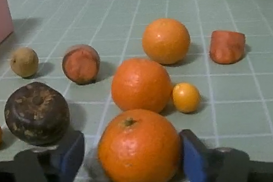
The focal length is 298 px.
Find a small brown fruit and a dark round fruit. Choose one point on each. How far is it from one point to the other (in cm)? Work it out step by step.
Small brown fruit: pixel (24, 62), depth ≈ 24.0 cm
Dark round fruit: pixel (36, 113), depth ≈ 17.3 cm
Gap across the image ≈ 4.6 cm
Depth gap = 24.0 − 17.3 = 6.7 cm
Total distance = √(gap across the image² + depth gap²) = √(4.6² + 6.7²) = 8.1 cm
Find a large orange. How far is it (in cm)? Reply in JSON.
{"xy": [139, 150], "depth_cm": 12.9}
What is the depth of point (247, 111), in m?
0.19
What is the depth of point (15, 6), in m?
0.44
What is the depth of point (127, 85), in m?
0.18
